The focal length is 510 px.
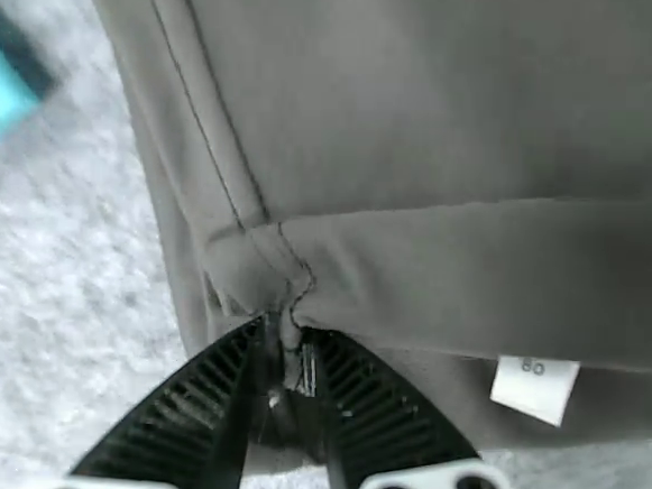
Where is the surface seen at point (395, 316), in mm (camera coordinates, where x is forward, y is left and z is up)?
(126, -17, -18)

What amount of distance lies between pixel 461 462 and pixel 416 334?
0.048 meters

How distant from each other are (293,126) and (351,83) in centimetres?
1.6

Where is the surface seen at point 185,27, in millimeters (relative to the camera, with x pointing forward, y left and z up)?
(106, 29, 45)

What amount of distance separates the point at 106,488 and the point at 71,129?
0.081 meters

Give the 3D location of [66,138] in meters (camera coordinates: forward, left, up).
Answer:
(0.117, 0.060, 0.025)

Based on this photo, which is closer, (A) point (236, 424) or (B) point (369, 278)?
(A) point (236, 424)

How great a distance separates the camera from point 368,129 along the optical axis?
0.375ft

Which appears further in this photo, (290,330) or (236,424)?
(290,330)

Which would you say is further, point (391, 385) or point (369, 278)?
point (369, 278)

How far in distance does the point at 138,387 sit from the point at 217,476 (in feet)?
0.201

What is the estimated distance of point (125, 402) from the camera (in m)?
0.138

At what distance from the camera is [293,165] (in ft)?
0.383

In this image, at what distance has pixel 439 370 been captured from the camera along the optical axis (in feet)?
0.435

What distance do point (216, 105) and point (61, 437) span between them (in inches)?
4.06

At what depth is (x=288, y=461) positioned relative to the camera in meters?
0.137

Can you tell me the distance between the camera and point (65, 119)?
0.116 meters

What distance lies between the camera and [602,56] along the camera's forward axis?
0.361 feet

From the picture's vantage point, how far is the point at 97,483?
72mm

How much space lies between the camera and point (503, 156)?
0.116 meters
